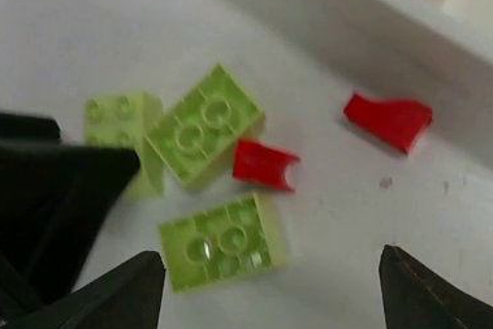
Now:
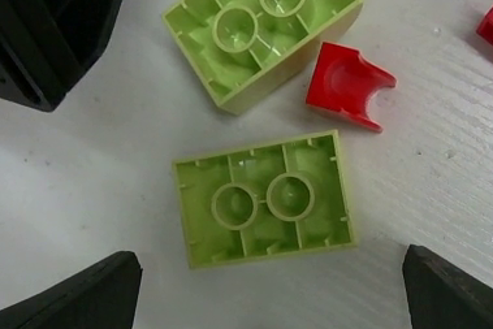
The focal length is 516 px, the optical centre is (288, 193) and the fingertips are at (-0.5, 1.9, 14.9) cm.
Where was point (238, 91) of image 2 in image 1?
[196, 175]
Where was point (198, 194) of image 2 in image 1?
[175, 245]
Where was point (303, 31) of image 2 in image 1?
[232, 134]
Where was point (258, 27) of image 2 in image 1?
[204, 134]
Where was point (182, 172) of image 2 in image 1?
[164, 232]
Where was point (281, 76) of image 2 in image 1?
[225, 163]
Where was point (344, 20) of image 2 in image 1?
[257, 123]
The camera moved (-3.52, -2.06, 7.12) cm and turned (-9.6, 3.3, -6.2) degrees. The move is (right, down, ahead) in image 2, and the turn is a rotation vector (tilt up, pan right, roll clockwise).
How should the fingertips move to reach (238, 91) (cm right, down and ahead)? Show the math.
Same point in image 1: (196, 175)
Lens distortion: small
Without the rotation = (196, 175) rotated by (9.6, -3.3, 6.2) degrees = (170, 75)
Disparity in x = 170 - 238 = -68 px
Pixels from centre = 170 - 288 = -118 px
Depth = (focal length * move right - pixels from centre * move ahead) / disparity = (516 * (-3.52) - (-118) * 7.12) / (-68) = (-1816.32 - (-840.16)) / (-68) = -976.16 / (-68) = 14.4 cm
Right of the camera = (x - centre x) * depth / focal length = (238 - 288) * 14.4 / 516 = -1.4 cm
Down from the camera = (y - centre y) * depth / focal length = (91 - 193) * 14.4 / 516 = -2.8 cm
From the fingertips = (right, down, depth) - fingertips = (-1.4, -2.8, 14.4) - (-0.5, 1.9, 14.9) = (-0.9, -4.7, -0.5) cm
Between the fingers? no
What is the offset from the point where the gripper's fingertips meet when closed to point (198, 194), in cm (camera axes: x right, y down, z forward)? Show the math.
Same point in image 1: (175, 245)
Lens distortion: small
Without the rotation = (175, 245) rotated by (9.6, -3.3, 6.2) degrees = (143, 144)
Disparity in x = 143 - 198 = -55 px
Pixels from centre = 143 - 288 = -145 px
Depth = (focal length * move right - pixels from centre * move ahead) / disparity = (516 * (-3.52) - (-145) * 7.12) / (-55) = (-1816.32 - (-1032.4)) / (-55) = -783.92 / (-55) = 14.3 cm
Right of the camera = (x - centre x) * depth / focal length = (198 - 288) * 14.3 / 516 = -2.5 cm
Down from the camera = (y - centre y) * depth / focal length = (194 - 193) * 14.3 / 516 = 0.0 cm
From the fingertips = (right, down, depth) - fingertips = (-2.5, 0.0, 14.3) - (-0.5, 1.9, 14.9) = (-2.0, -1.9, -0.6) cm
Between the fingers? maybe
